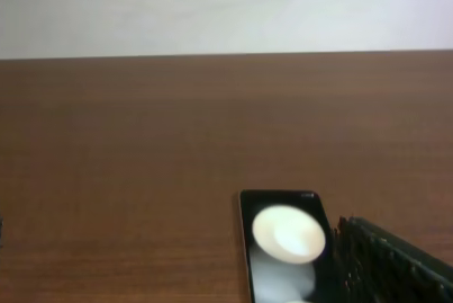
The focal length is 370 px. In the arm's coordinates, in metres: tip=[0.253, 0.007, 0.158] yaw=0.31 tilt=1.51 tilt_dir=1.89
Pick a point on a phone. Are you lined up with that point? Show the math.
Phone: pixel (295, 277)
Going straight down, the gripper lands: below the picture
Offset right in the picture ~ 0.080 m
Offset up in the picture ~ 0.102 m
Picture right, in the arm's axes = (cos(yaw), sin(yaw)) = (cos(0.31), sin(0.31)) = (0.952, 0.305)
Picture up, in the arm's axes = (-sin(yaw), cos(yaw)) = (-0.305, 0.952)
Move = offset right * picture right + offset up * picture up = 0.080 * (0.952, 0.305) + 0.102 * (-0.305, 0.952) = (0.045, 0.122) m
Target = tip + move = (0.253, 0.007) + (0.045, 0.122) = (0.298, 0.129) m
Distance to move = sqrt(0.045**2 + 0.122**2) = 0.130 m
Lined up (within 0.02 m)? 0.130 >= 0.02, so no
